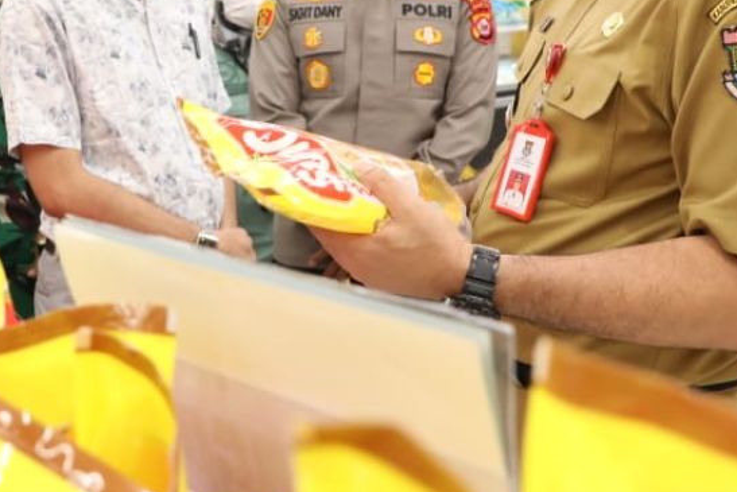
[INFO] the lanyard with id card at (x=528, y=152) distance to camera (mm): 1474
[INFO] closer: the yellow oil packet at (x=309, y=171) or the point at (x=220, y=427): point at (x=220, y=427)
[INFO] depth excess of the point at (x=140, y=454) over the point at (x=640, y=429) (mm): 182
